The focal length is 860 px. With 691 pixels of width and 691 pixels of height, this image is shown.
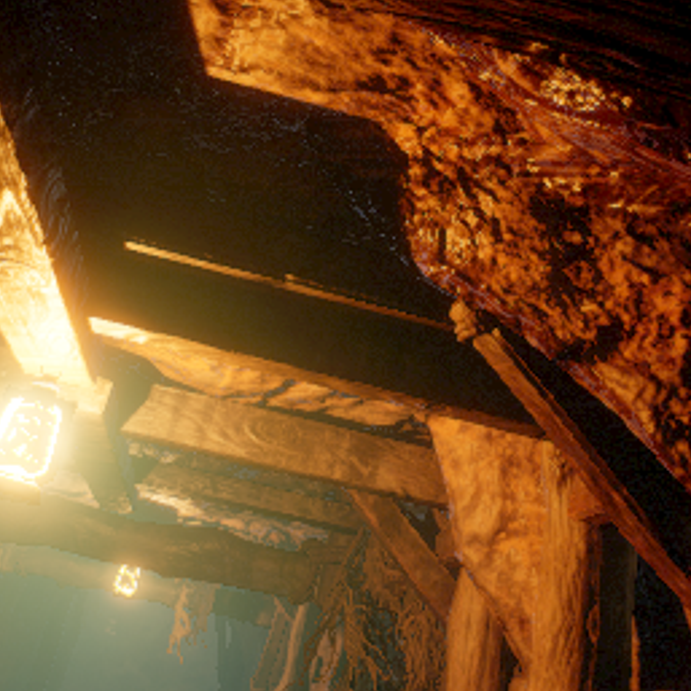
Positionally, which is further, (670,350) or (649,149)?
(670,350)

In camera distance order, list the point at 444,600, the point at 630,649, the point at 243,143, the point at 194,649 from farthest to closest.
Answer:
the point at 194,649 > the point at 444,600 > the point at 630,649 > the point at 243,143

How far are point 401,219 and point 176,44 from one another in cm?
81

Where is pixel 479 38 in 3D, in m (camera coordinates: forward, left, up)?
(1.34, -0.22, 0.50)

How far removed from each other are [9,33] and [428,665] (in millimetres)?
4366

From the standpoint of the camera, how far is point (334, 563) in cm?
668

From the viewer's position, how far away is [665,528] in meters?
2.49

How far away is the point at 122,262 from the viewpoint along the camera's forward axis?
116 inches

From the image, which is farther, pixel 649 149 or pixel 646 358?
pixel 646 358

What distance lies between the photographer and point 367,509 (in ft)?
16.6

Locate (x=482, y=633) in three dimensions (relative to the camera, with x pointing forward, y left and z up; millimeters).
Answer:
(4085, -636, -1282)

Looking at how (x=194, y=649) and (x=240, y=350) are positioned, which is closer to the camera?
(x=240, y=350)

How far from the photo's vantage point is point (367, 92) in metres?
2.16

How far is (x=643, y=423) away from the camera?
2.27 m

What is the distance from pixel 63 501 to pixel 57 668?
1837cm

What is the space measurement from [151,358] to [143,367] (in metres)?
0.39

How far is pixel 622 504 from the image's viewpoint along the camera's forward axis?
99.5 inches

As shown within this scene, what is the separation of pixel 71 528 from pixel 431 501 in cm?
321

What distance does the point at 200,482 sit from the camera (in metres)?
6.34

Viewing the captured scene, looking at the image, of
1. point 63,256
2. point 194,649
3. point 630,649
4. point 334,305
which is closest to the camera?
point 63,256

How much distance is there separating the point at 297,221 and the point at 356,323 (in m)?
0.42

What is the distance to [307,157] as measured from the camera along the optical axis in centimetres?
263

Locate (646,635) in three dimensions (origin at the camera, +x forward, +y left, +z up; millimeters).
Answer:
(3347, -1141, -1070)
